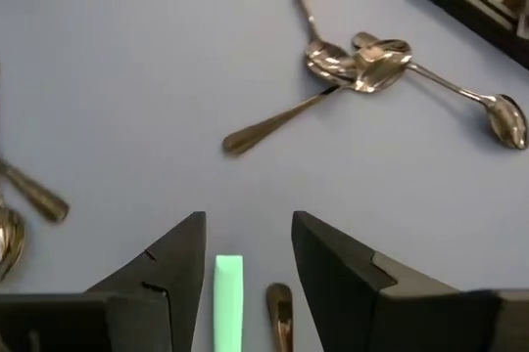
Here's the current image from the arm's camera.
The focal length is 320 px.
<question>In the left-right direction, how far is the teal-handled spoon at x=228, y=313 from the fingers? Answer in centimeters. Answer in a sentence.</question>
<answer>The off-center distance of the teal-handled spoon at x=228, y=313 from the gripper centerline is 1.0 cm left.</answer>
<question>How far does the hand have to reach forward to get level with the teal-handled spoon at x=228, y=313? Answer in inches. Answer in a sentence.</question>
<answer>In the gripper's forward direction, the gap from the tips to the teal-handled spoon at x=228, y=313 measures 2.7 in.</answer>
